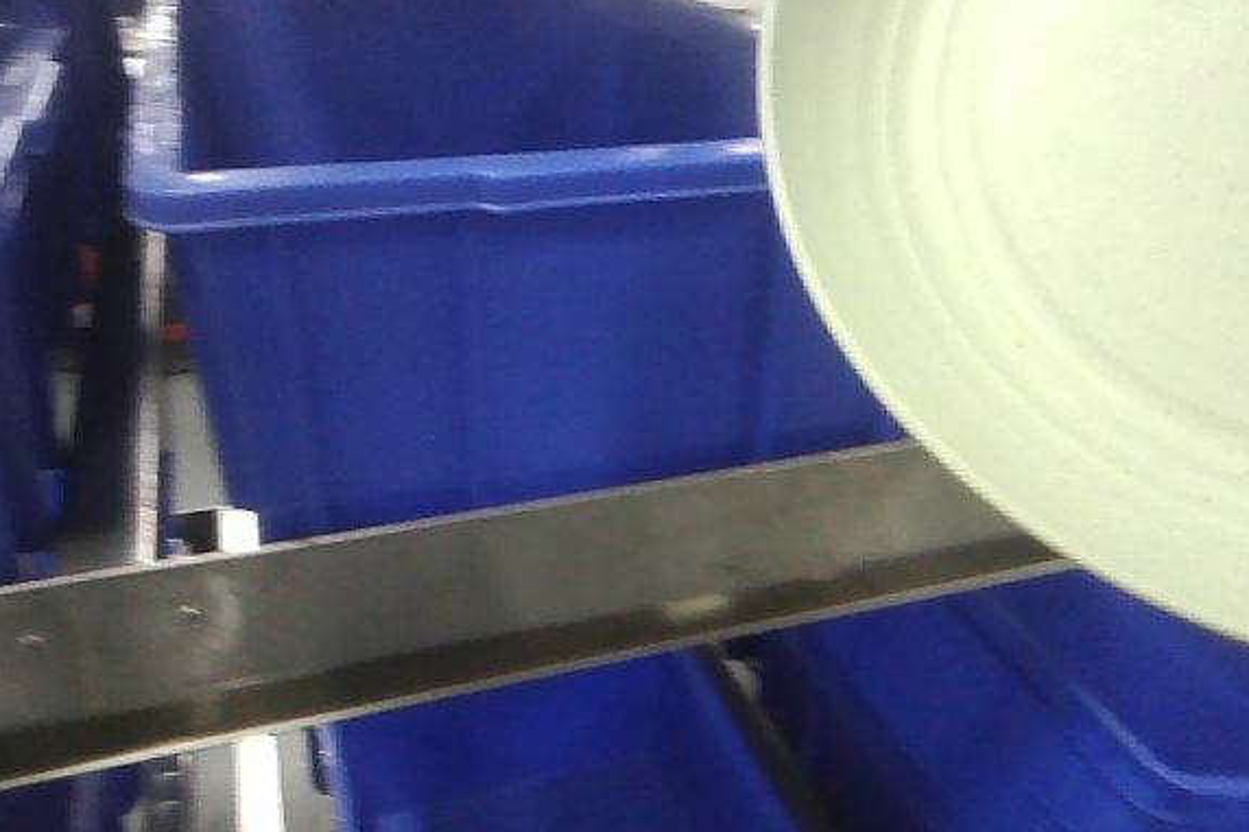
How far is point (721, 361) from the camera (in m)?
0.477
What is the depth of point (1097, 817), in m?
0.695
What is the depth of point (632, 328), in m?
0.456
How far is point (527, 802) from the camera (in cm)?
100.7
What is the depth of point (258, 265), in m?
0.384
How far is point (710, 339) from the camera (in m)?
0.469
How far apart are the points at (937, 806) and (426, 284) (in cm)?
60.0
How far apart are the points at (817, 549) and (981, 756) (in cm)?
34.6
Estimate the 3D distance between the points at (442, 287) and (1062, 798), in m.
0.551
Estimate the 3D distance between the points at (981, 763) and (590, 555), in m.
0.442
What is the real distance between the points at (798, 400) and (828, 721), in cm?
53.8
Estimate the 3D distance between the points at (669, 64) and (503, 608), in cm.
48.0
